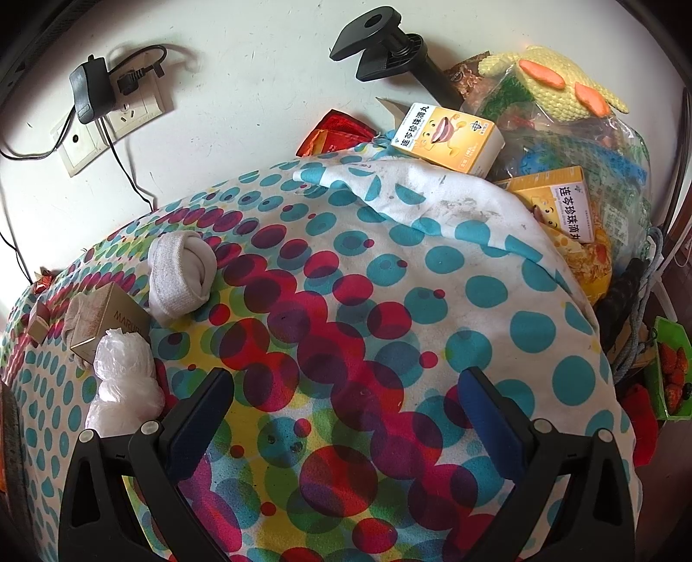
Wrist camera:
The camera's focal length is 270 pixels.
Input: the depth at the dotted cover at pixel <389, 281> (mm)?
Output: approximately 155 millimetres
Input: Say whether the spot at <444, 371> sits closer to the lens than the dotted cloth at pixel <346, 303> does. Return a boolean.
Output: true
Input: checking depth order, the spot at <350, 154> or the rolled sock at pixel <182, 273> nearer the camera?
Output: the rolled sock at pixel <182, 273>
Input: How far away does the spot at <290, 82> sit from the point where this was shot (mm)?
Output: approximately 218 millimetres
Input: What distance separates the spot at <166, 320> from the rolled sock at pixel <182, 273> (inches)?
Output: approximately 1.4 inches
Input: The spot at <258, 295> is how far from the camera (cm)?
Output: approximately 16.3 centimetres
